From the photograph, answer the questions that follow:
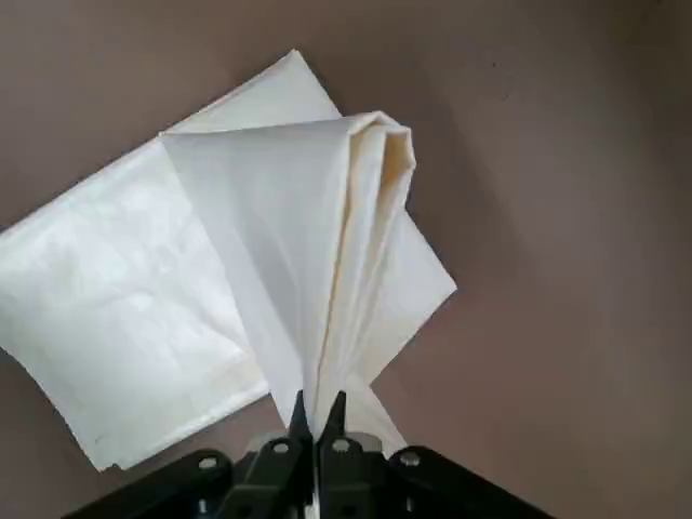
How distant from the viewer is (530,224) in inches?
15.12

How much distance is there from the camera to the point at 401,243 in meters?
0.377

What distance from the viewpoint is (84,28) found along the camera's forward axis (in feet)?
1.098

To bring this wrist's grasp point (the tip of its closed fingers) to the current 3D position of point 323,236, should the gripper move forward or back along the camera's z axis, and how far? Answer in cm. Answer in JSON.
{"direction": "back", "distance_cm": 2.1}

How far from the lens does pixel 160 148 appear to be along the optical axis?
0.350 metres

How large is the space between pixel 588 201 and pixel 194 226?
35.6 centimetres

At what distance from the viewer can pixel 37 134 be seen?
0.349 m

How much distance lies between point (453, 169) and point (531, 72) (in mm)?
103

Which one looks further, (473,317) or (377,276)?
(473,317)

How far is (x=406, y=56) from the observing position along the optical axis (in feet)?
1.146

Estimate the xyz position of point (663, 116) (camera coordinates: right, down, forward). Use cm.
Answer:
(28.0, -12.9, 36.9)

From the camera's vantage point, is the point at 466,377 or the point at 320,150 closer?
the point at 320,150

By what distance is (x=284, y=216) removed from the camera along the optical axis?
0.155 meters

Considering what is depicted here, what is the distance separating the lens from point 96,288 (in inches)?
14.52

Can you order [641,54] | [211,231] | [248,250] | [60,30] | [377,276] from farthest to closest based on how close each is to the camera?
[641,54], [60,30], [211,231], [248,250], [377,276]

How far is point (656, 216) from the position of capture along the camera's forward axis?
0.388 metres

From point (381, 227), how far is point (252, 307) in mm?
109

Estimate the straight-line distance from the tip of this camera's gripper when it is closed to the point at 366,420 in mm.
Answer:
215

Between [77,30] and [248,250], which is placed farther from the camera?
[77,30]

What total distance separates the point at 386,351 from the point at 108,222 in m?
0.274

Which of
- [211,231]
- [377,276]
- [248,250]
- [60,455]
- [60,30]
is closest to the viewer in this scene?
[377,276]

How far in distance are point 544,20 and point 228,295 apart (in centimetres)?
35.8

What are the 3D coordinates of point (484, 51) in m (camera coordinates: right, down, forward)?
(0.116, -0.177, 0.351)

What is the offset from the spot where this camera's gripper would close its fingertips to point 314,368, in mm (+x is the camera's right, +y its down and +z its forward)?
(-2, -21, -23)

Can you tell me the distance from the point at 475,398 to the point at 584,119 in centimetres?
28.0

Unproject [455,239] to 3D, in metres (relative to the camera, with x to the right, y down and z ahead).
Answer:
(0.099, -0.020, 0.384)

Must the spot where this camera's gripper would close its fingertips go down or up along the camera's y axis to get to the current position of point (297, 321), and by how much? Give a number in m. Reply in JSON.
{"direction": "up", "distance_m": 0.034}
